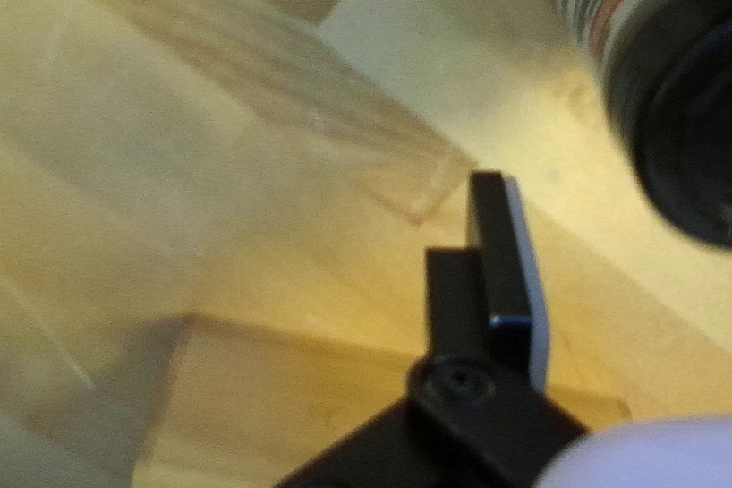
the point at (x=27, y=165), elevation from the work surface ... 0 mm
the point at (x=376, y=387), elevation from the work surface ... 17 mm
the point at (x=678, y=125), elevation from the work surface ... 107 mm
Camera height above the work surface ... 241 mm
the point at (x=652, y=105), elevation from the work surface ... 106 mm
